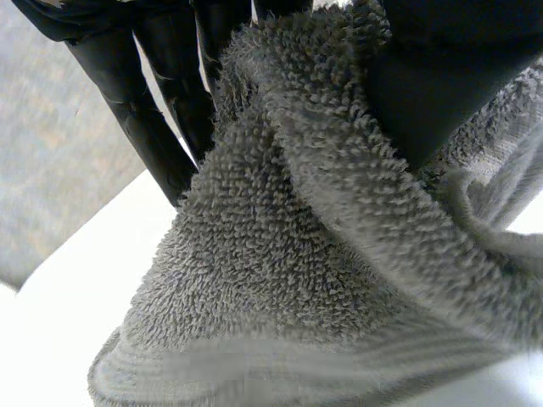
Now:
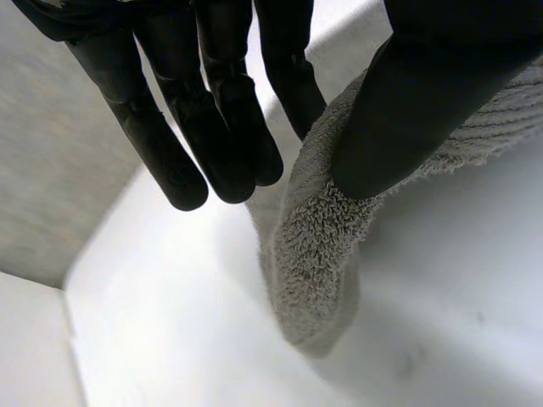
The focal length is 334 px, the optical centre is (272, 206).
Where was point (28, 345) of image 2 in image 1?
out of view
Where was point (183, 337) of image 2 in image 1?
[67, 390]
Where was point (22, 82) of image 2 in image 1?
[21, 93]
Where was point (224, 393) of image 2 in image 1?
out of view
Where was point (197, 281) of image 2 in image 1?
[105, 330]
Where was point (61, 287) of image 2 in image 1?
[19, 290]
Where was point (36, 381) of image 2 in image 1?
out of view
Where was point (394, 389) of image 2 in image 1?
out of view
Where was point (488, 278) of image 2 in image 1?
out of view
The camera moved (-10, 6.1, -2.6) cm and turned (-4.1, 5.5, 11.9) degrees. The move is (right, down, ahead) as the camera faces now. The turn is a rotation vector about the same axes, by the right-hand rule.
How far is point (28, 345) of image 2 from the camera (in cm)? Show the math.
Same point in image 1: out of view, so can't triangulate
Depth by eye ≈ 42.6 cm
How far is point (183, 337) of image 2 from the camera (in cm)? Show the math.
Same point in image 1: (67, 390)
Lens distortion: small
Corrected for the turn = (67, 390) rotated by (4.1, -5.5, -11.9) degrees = (72, 411)
Parallax in x = 72 - 183 = -111 px
Pixels from centre = 72 - 272 = -200 px
Depth = (focal length × move right - pixels from centre × move ahead) / parallax = (334 × (-10) - (-200) × (-2.6)) / (-111) = (-3340 - 520) / (-111) = -3860 / (-111) = 34.8 cm
